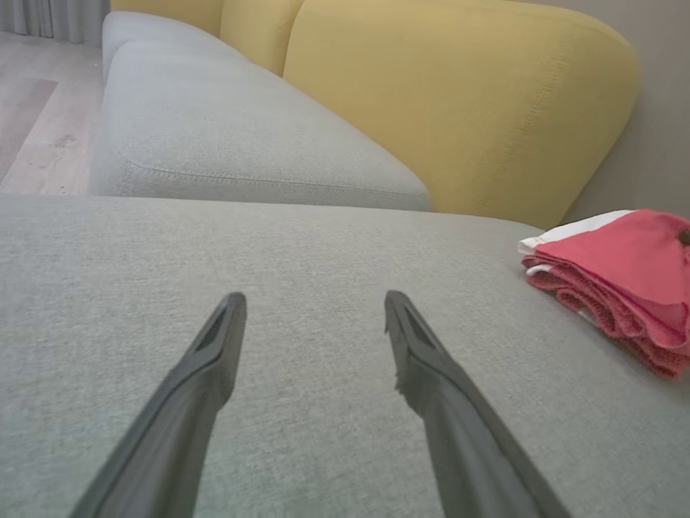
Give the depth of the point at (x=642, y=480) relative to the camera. 181mm
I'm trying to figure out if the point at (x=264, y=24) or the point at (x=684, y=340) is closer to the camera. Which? the point at (x=684, y=340)
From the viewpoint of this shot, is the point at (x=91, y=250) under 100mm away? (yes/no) no
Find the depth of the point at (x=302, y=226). 305mm
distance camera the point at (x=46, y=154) 1002mm
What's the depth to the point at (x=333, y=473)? 129mm
